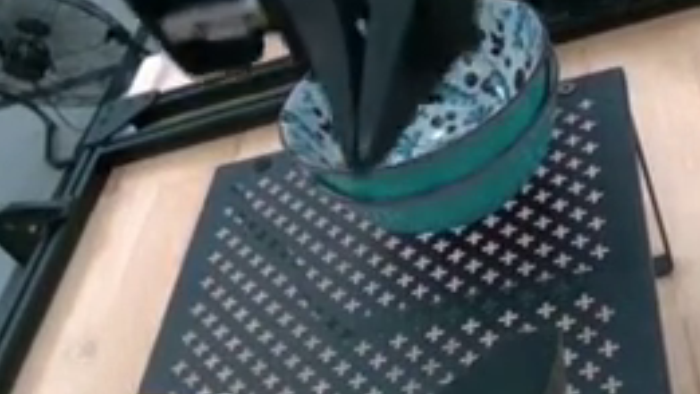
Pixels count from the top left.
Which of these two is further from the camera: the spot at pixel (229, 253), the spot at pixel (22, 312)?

The spot at pixel (22, 312).

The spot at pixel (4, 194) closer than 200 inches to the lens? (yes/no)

Yes.

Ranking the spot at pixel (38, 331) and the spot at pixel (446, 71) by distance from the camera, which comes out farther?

The spot at pixel (38, 331).

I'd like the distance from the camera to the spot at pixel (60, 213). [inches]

32.4 inches.

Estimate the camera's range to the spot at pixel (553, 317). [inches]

13.3 inches.

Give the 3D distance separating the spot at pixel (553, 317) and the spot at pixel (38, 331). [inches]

20.6 inches.

